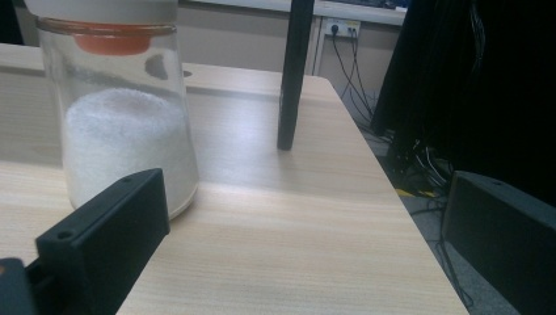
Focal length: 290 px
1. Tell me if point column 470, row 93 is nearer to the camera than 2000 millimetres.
Yep
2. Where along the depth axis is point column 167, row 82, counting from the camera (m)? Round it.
The depth is 0.13 metres.
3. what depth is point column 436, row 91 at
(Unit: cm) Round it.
Looks like 128 centimetres.
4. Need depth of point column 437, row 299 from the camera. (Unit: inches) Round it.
That's 5 inches.
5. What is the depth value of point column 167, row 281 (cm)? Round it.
The camera is 13 centimetres from point column 167, row 281.
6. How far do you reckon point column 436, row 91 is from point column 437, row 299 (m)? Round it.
It comes to 1.36 metres.
